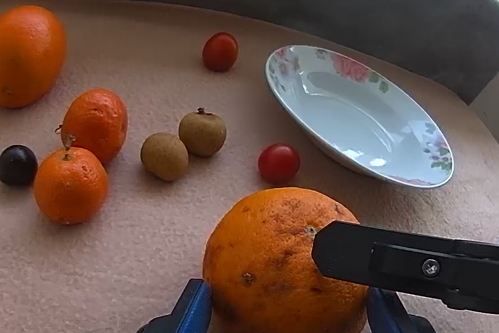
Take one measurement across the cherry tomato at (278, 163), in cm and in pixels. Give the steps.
Actual size ≈ 2.5 cm
Edge pixels: (258, 163), (299, 163)
Size in pixels = 299 - 258 = 41 px
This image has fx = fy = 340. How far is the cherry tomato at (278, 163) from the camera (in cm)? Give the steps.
Distance = focal length * actual size / size in pixels = 340 * 2.5 / 41 = 20.7 cm
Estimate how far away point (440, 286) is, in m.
0.085
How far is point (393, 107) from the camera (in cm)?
32.7
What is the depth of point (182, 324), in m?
0.092
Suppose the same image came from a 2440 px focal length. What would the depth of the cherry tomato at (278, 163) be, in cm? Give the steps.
Distance = focal length * actual size / size in pixels = 2440 * 2.5 / 41 = 148.8 cm
